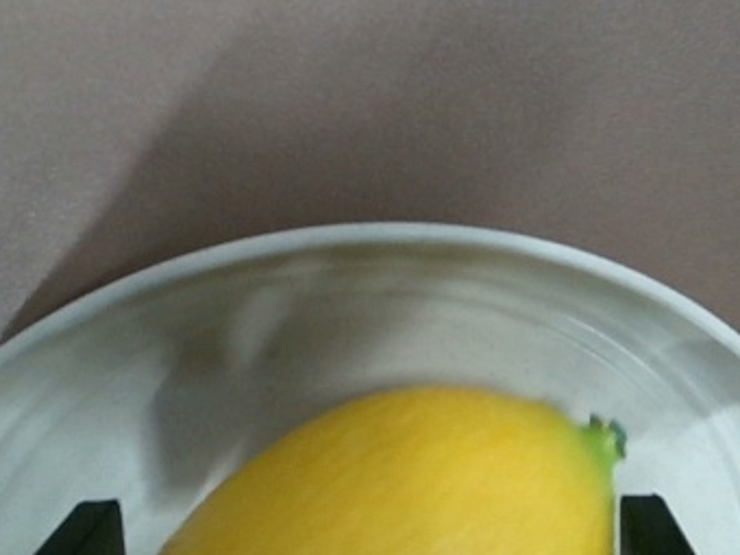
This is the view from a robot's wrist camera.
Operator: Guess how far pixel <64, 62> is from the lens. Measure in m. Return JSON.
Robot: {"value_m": 0.145}
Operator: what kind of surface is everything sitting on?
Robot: It's a plain, matte brownish-grey surface with some shadows across it.
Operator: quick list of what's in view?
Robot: yellow fruit-like item, pale round dish, dark gripper tips
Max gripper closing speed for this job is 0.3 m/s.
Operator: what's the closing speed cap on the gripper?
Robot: The gripper closing speed is capped at 0.3 m/s.
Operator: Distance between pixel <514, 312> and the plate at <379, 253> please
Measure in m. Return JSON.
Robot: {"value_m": 0.028}
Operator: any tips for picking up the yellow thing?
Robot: Grip it gently around the body and avoid pulling on the green stem end.
